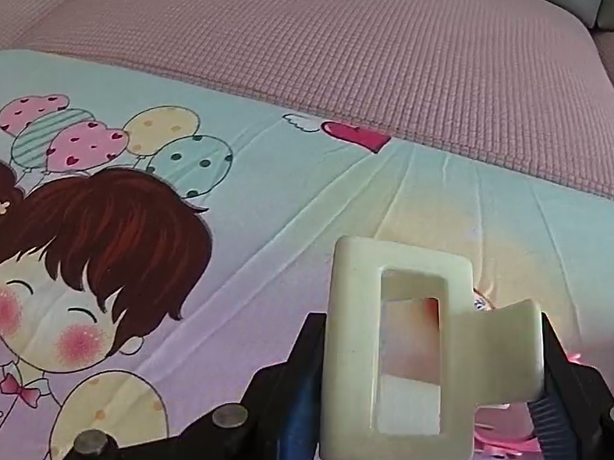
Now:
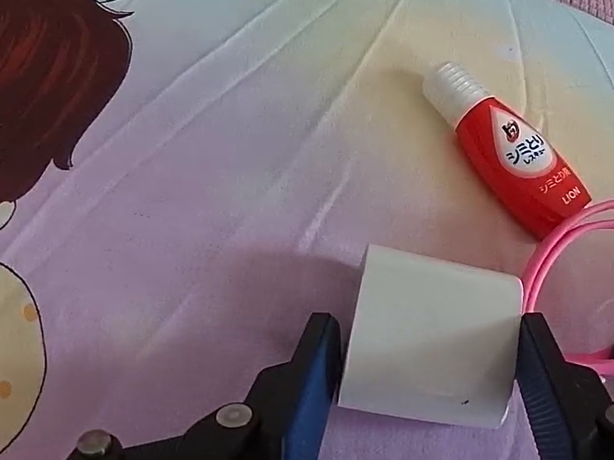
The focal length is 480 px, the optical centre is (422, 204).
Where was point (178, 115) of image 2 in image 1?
[249, 288]
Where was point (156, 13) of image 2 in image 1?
[224, 210]
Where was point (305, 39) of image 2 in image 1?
[329, 234]
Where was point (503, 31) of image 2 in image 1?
[470, 214]
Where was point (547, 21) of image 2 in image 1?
[507, 198]
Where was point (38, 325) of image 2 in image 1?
[163, 414]
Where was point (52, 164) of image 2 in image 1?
[167, 316]
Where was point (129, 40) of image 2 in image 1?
[208, 231]
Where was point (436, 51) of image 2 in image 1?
[419, 237]
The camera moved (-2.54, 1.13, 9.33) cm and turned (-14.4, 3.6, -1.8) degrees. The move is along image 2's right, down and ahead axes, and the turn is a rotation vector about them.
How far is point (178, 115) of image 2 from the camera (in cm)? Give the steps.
Same point in image 1: (249, 288)
Lens distortion: too large to triangulate
Depth ≈ 14.3 cm
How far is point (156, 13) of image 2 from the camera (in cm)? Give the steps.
Same point in image 1: (224, 210)
Lens distortion: too large to triangulate
Depth ≈ 16.2 cm
